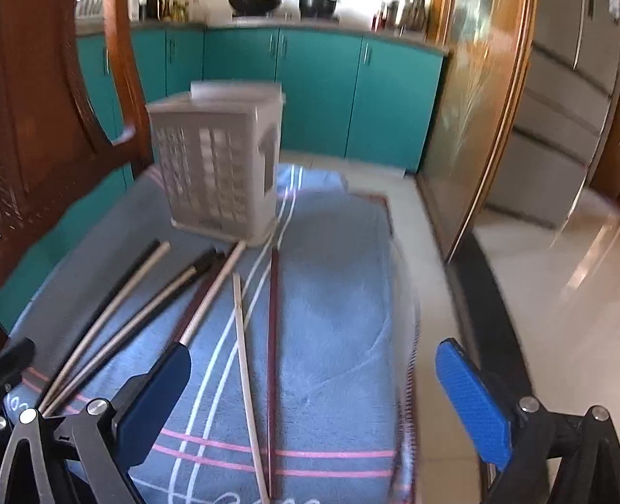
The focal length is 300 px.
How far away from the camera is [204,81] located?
1388 millimetres

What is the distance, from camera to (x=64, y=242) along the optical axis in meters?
0.729

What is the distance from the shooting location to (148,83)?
948 mm

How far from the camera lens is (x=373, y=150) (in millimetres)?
1551

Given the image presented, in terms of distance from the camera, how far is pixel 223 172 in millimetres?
282

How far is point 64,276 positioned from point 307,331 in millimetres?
279

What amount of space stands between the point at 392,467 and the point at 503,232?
1.549 m

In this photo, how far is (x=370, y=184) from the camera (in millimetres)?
1499

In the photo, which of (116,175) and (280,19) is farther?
(280,19)

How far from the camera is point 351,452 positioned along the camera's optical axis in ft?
0.540

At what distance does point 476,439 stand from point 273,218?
32.1cm

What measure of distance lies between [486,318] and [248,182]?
2.979 feet

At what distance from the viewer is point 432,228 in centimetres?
123.4

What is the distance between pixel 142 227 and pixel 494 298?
3.557 feet

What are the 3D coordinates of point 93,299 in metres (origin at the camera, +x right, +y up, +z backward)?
(-0.222, -0.047, -0.240)

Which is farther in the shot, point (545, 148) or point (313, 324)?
point (545, 148)

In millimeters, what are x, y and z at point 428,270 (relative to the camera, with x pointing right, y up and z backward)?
(431, -66, -1013)

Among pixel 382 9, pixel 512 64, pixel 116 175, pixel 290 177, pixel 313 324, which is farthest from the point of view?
pixel 382 9

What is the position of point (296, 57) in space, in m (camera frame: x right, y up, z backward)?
(-0.072, 1.000, -1.281)

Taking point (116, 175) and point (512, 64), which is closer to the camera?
point (512, 64)

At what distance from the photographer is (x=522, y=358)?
0.716m

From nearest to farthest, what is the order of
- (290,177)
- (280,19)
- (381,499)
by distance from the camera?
(381,499) → (290,177) → (280,19)

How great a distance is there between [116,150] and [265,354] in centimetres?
35.4
